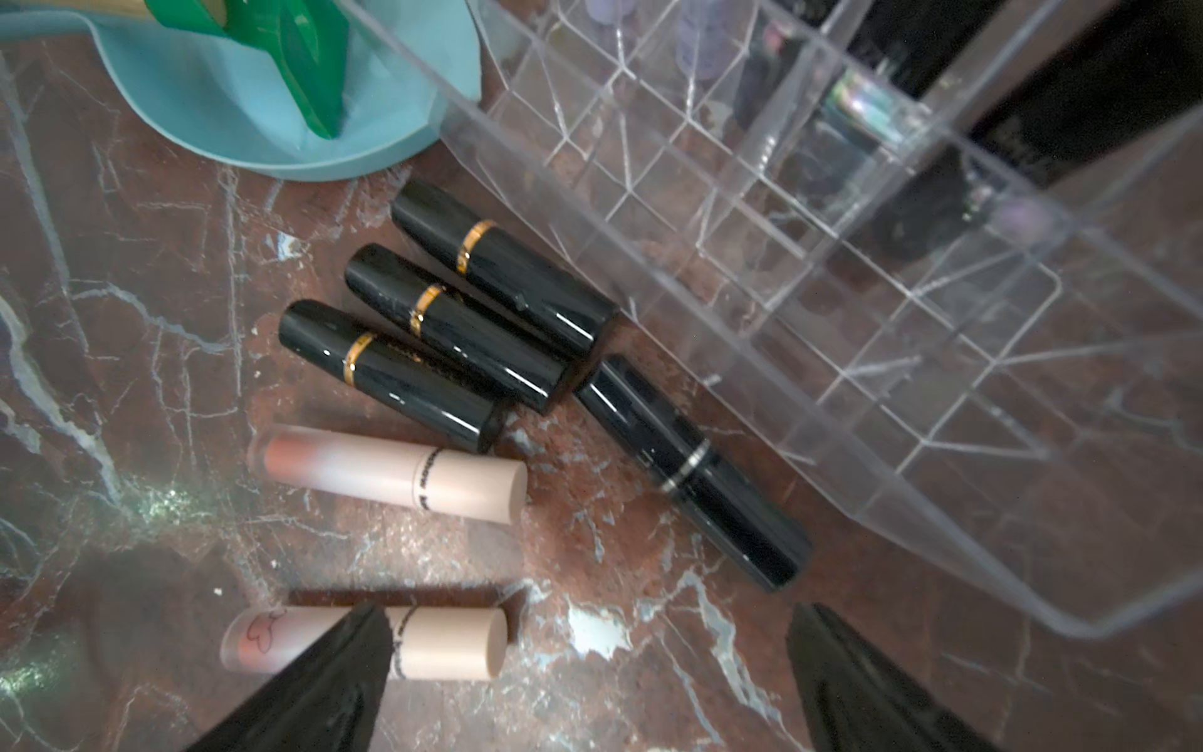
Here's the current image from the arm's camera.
In the frame, the glossy black lipstick tube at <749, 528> relative to the organizer at <975, 387> is on the left.
The vertical direction in the picture that takes the glossy black lipstick tube to the organizer at <975, 387> is up.
